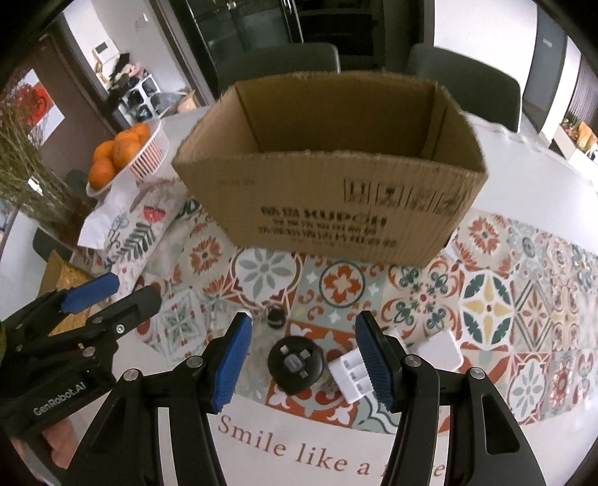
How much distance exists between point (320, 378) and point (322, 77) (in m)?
0.311

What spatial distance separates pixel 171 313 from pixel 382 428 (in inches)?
11.36

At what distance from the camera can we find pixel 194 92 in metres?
1.228

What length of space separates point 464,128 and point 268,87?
20.7 centimetres

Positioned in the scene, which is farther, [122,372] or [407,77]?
[122,372]

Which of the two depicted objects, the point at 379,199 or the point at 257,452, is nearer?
the point at 379,199

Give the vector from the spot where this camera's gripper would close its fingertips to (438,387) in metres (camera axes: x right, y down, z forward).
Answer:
(0.045, 0.007, -0.071)

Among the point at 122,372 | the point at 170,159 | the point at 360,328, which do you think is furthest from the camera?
the point at 170,159

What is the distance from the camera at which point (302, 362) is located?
0.194m

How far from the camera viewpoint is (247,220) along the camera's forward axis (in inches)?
8.48

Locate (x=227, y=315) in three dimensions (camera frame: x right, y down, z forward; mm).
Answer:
(-88, 68, 254)

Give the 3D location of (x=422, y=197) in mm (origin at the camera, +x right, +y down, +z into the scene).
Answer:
(79, -39, 133)

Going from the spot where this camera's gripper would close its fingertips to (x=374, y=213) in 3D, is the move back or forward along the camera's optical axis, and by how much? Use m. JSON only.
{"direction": "forward", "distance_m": 0.033}

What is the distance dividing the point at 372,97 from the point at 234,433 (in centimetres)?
39.7

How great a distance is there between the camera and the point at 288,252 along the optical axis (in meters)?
0.274

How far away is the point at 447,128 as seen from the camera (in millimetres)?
157

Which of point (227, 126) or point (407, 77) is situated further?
point (227, 126)

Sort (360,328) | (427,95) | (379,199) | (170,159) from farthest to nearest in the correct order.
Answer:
(170,159)
(427,95)
(379,199)
(360,328)

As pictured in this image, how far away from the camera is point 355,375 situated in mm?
196

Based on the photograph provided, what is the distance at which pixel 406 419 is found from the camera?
0.049m

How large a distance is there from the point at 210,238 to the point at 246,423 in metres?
0.243

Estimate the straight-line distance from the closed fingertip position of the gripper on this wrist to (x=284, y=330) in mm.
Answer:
116

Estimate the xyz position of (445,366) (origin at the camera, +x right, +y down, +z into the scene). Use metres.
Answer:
(0.132, 0.100, 0.164)

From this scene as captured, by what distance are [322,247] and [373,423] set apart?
0.629ft

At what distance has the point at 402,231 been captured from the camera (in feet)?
0.575

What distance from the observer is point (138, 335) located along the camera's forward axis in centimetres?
26.1

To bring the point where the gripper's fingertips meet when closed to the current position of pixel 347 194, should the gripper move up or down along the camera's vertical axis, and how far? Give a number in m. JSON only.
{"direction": "up", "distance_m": 0.079}
